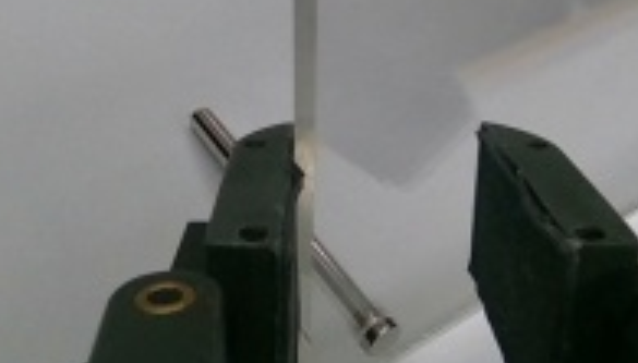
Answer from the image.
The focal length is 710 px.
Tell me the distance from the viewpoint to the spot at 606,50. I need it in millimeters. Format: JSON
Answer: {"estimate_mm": 95}
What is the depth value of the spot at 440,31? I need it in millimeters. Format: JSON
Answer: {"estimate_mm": 72}
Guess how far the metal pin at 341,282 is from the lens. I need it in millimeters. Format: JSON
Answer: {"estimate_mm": 91}
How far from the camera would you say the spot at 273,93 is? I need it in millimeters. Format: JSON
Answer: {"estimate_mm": 175}
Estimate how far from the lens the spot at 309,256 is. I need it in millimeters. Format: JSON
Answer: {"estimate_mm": 84}
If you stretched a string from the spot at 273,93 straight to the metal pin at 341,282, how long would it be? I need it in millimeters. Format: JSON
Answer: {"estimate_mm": 92}
